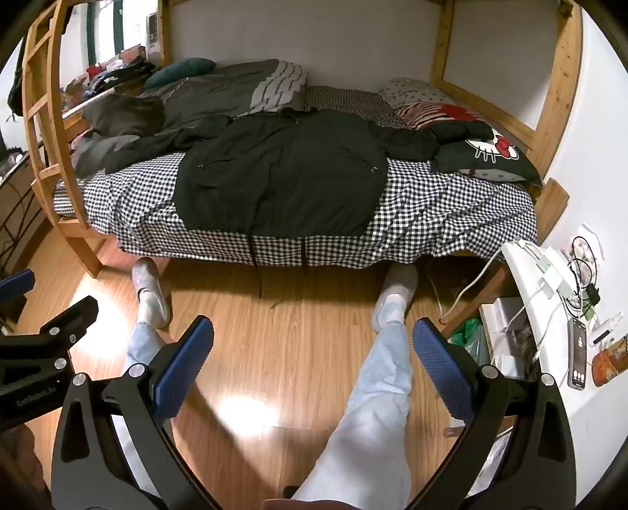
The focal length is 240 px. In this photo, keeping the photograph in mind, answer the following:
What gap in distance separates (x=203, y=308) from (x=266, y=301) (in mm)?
231

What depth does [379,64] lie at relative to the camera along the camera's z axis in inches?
47.03

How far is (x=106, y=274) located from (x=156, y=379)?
1208 millimetres

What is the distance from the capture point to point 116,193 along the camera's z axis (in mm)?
500

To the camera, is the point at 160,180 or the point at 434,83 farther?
the point at 434,83

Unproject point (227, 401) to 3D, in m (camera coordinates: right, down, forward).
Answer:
(-0.251, 0.424, 0.592)

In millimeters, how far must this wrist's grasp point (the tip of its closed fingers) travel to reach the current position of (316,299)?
721

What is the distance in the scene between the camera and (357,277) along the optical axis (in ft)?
2.99

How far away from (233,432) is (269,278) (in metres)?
0.55

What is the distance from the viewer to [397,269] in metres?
0.78

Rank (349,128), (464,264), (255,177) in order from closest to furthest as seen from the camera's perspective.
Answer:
1. (255,177)
2. (349,128)
3. (464,264)

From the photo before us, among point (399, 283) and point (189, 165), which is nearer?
point (189, 165)

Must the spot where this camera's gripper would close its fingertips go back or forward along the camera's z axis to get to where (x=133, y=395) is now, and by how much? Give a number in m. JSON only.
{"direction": "back", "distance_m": 0.073}

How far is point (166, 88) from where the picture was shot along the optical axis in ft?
2.76

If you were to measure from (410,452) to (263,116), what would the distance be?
1.18 metres

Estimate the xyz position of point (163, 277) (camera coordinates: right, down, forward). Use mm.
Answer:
(-612, 82, 861)

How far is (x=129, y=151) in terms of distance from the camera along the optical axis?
57.4 cm

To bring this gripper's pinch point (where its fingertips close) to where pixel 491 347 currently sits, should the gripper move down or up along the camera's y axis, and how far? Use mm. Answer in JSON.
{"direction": "down", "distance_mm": 182}

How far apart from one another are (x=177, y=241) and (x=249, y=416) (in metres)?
0.53

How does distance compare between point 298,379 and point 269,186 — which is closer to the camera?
point 269,186

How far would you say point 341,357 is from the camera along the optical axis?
70.8 centimetres

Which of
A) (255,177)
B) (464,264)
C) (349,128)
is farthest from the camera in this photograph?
(464,264)

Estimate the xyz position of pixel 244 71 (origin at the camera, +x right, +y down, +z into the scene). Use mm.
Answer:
(-369, -1003, 995)

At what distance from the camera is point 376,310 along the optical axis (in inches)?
29.82

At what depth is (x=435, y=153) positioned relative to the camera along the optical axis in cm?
59.1

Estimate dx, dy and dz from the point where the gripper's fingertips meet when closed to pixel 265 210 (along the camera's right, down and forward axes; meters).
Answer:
(-0.101, -0.137, 0.378)

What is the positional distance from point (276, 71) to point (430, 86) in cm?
84.4
